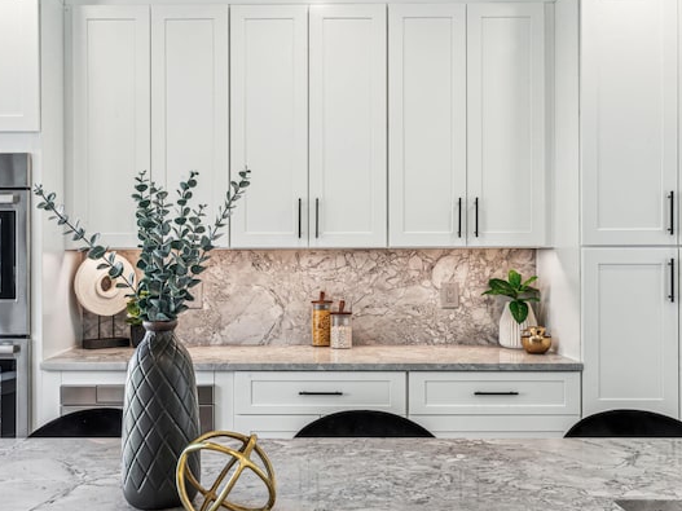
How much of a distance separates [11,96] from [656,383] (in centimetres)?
294

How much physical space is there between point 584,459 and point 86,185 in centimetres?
239

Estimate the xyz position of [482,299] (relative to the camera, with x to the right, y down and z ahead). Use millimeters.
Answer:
(710, 222, 3277)

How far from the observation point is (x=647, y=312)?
8.92 feet

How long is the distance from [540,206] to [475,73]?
67 cm

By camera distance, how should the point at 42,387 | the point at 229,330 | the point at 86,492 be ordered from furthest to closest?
1. the point at 229,330
2. the point at 42,387
3. the point at 86,492

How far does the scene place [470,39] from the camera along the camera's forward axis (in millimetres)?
2966

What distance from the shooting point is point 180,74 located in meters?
2.92

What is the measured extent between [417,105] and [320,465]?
2.04 metres

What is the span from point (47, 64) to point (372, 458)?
7.49 ft

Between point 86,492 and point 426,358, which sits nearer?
point 86,492

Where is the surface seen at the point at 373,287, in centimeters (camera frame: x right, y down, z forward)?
(16, 16, 326)

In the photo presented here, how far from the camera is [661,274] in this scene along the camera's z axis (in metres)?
2.72

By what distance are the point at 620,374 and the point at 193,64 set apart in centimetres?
229

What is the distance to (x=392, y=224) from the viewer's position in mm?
2949

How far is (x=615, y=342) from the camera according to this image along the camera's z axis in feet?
8.90

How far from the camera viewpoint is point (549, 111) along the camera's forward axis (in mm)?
2984

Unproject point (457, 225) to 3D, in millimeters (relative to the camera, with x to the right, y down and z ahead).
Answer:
(529, -135, 2954)

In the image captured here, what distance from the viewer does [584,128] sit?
272cm

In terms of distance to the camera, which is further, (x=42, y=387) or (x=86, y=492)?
(x=42, y=387)

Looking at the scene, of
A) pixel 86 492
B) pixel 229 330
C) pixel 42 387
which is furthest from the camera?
pixel 229 330

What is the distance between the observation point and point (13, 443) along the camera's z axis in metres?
1.43
